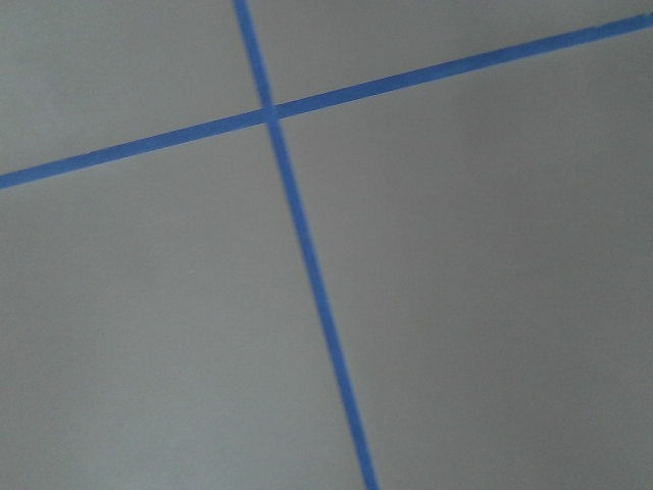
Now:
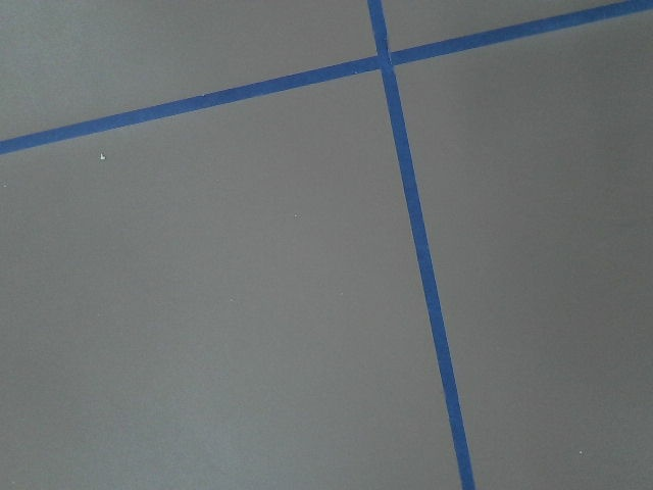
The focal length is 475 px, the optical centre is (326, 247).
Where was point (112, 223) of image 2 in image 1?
[4, 284]
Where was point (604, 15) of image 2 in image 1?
[491, 61]
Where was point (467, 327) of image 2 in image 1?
[366, 379]
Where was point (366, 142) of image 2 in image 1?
[256, 197]
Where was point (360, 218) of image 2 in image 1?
[253, 274]
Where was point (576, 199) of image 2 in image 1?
[469, 249]
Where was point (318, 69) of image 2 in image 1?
[203, 124]
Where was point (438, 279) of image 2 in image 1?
[334, 332]
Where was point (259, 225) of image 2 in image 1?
[152, 283]
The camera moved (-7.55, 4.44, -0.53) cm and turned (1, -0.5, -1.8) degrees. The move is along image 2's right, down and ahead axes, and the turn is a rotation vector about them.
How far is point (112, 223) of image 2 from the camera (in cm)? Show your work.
Same point in image 1: (4, 284)
Lens distortion: small
Corrected for the turn = (4, 284) rotated by (-1, 0.5, 1.8) degrees = (8, 282)
Parallax in x = 8 − 112 = -104 px
Pixels from centre = 8 − 326 = -318 px
Depth = (focal length × move right − pixels from centre × move ahead) / parallax = (475 × (-7.55) − (-318) × (-0.53)) / (-104) = (-3586.25 − 168.54) / (-104) = -3754.79 / (-104) = 36.1 cm
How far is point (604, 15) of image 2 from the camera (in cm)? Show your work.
Same point in image 1: (491, 61)
Lens distortion: small
Corrected for the turn = (491, 61) rotated by (-1, 0.5, 1.8) degrees = (500, 75)
Parallax in x = 500 − 604 = -104 px
Pixels from centre = 500 − 326 = 174 px
Depth = (focal length × move right − pixels from centre × move ahead) / parallax = (475 × (-7.55) − 174 × (-0.53)) / (-104) = (-3586.25 − (-92.22)) / (-104) = -3494.03 / (-104) = 33.6 cm
